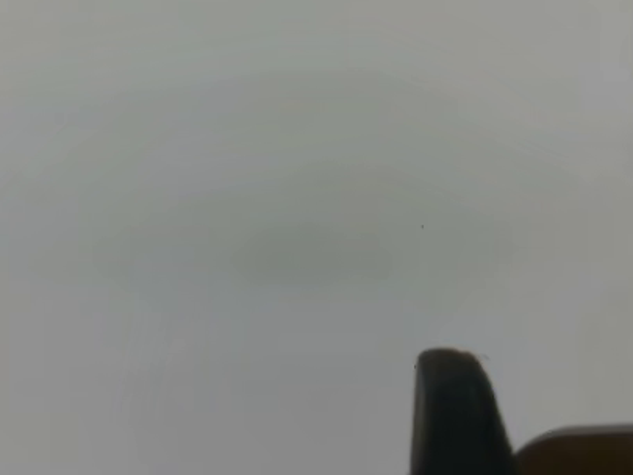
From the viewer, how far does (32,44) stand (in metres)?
0.557

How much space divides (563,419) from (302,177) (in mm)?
182

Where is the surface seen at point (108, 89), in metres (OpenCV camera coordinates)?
(-0.119, -0.085, 0.544)

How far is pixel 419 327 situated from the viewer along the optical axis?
48.9 cm

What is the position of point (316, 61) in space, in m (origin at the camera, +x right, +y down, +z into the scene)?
(0.000, -0.102, 0.552)

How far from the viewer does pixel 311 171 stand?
52.4 cm

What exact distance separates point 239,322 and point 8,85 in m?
0.199

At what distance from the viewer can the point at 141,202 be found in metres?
0.516

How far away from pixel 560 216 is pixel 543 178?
0.076 ft

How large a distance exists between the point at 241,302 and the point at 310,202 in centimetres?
6.7

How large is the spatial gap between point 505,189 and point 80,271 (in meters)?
0.231

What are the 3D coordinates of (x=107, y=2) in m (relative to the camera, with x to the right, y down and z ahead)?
(-0.126, -0.142, 0.569)

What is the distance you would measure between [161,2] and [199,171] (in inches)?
4.64

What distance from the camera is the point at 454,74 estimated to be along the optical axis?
548mm

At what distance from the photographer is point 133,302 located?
494 millimetres

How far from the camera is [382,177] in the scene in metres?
0.522

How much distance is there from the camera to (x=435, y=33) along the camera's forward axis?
1.834 feet

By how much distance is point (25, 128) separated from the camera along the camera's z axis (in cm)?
53.4
